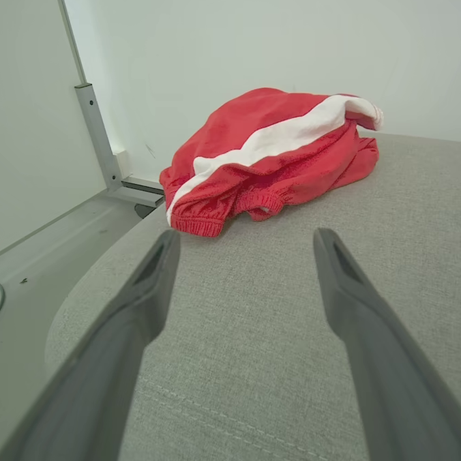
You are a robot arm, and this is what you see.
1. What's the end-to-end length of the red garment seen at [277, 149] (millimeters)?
248 mm
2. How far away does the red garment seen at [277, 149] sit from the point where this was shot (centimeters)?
33.6 cm
